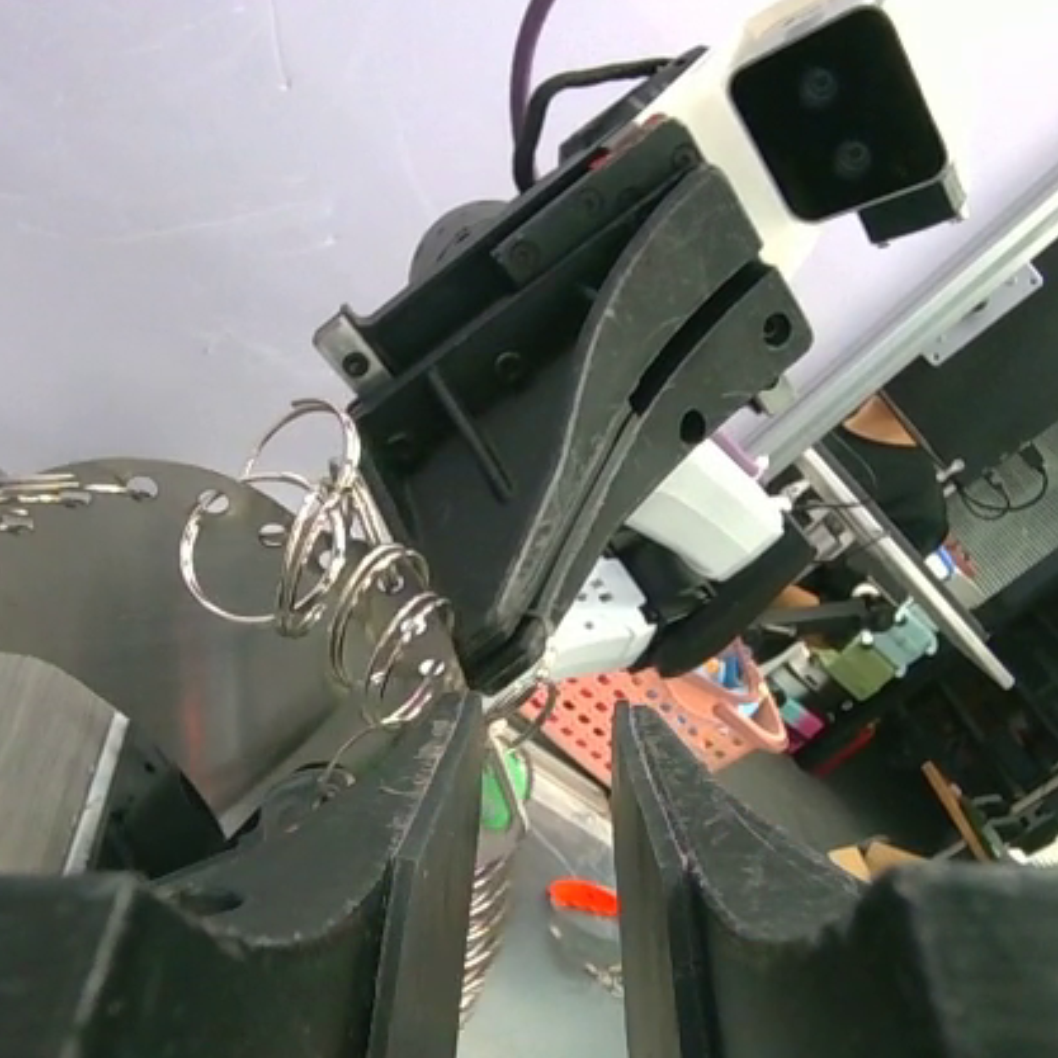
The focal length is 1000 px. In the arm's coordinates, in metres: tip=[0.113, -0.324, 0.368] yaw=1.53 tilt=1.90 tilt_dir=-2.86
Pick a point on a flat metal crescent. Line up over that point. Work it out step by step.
Flat metal crescent: at (125, 597)
Spot straight below the gripper: below the image
Error right in the image ≈ -0.056 m
Error up in the image ≈ -0.002 m
Image right, in the arm's axes = (cos(yaw), sin(yaw)) = (cos(1.53), sin(1.53)) = (0.041, 0.999)
Image up, in the arm's axes = (-sin(yaw), cos(yaw)) = (-0.999, 0.041)
Move = error right · image right + error up · image up = -0.056 · (0.041, 0.999) + (-0.002) · (-0.999, 0.041) = (0.000, -0.056) m
New position = tip + move = (0.113, -0.324) + (0.000, -0.056) = (0.113, -0.380) m
Length of the move = √(0.000² + (-0.056)²) = 0.056 m
Lined up before the move (within 0.02 m)? 0.056 ≥ 0.02, so no
